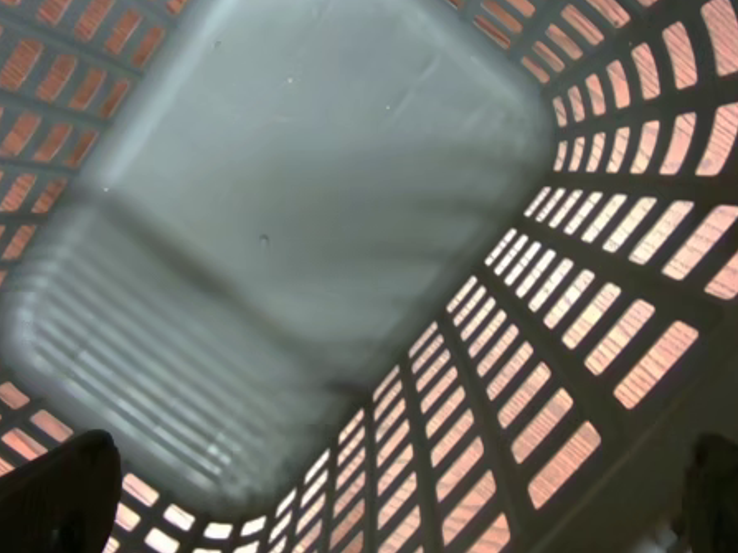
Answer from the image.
Which way is the grey basket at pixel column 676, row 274 from the hand, and how far along each of the hand's axes (m)? Reply in plain English. Estimate: 0.084 m to the right, 0.003 m up and 0.070 m forward.
